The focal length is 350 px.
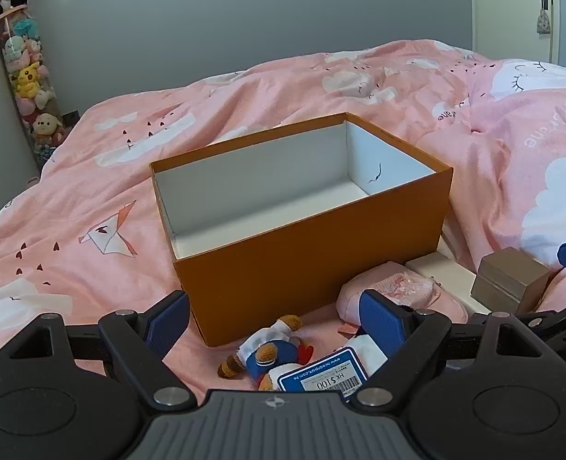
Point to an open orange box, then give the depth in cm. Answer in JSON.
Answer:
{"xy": [309, 256], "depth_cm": 31.4}

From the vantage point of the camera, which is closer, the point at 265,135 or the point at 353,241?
the point at 353,241

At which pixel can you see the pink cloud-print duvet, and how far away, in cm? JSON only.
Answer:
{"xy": [64, 238], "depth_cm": 45.6}

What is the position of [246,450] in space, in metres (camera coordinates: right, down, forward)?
(-0.006, 0.036, 0.048)

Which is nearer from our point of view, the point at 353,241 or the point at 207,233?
the point at 353,241

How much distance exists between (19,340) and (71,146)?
0.923 m

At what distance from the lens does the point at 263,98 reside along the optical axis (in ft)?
2.261

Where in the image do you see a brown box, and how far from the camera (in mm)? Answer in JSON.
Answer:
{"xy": [509, 284], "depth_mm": 268}

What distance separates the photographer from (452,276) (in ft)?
1.164

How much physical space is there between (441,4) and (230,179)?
8.428ft

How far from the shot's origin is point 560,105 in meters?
0.337

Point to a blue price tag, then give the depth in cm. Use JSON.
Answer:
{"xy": [324, 375], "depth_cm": 22.8}

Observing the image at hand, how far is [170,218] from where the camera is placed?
47.1 cm

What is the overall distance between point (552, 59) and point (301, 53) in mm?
1722

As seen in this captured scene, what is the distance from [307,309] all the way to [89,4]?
7.200 feet

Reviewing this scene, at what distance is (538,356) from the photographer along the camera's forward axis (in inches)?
2.59

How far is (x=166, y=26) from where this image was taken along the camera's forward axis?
68.68 inches

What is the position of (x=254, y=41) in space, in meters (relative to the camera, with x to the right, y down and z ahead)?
(-0.173, -1.174, 1.935)

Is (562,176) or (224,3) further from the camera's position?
(224,3)

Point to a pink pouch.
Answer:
(394, 292)

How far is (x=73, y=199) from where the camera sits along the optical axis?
0.516 metres

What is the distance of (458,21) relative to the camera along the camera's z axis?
209.8 cm
